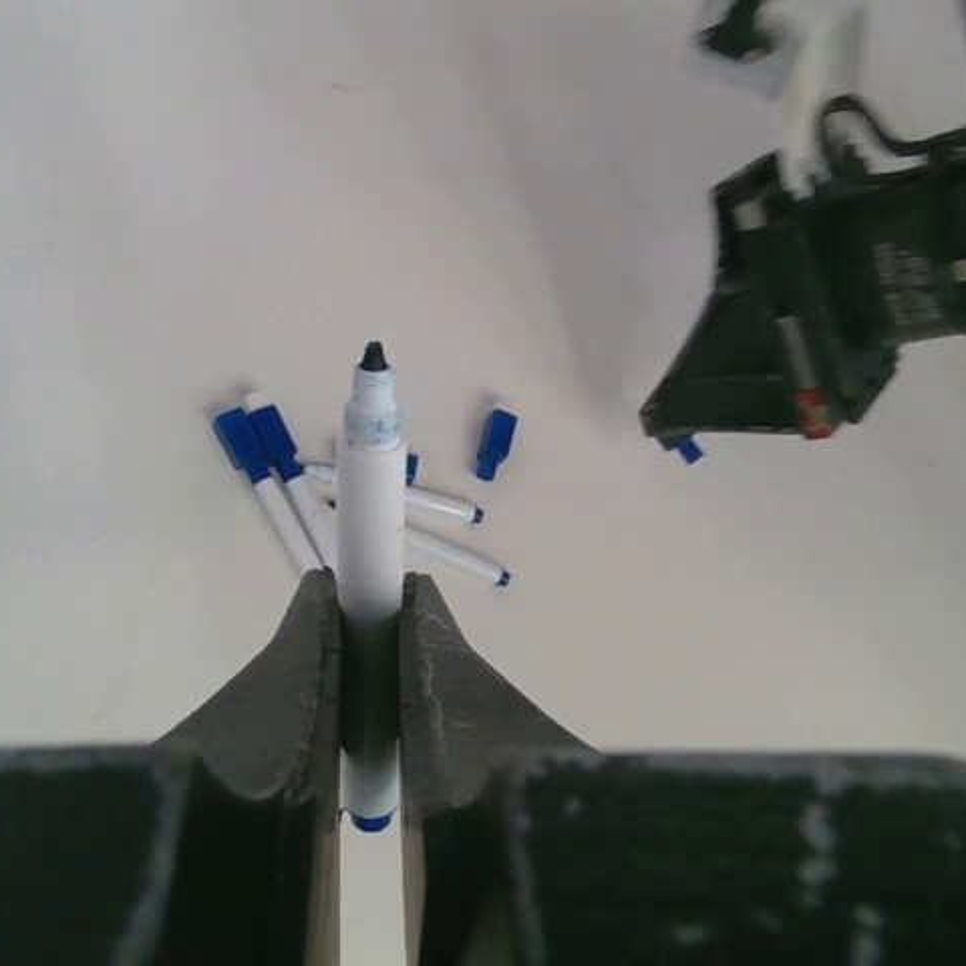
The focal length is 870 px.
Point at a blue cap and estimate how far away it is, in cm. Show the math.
Location: (234, 431)
Opposite edges: (225, 413), (261, 479)
Size in pixels = sqrt((261 - 225)**2 + (479 - 413)**2) = 75 px
True size ~ 3.2 cm
Depth = focal length * true size / size in pixels = 870 * 3.2 / 75 = 37.1 cm
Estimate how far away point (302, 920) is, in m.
0.058
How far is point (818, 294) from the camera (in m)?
0.294
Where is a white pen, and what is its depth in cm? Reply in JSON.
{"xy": [371, 441], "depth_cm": 10.9}
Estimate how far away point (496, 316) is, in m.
0.439
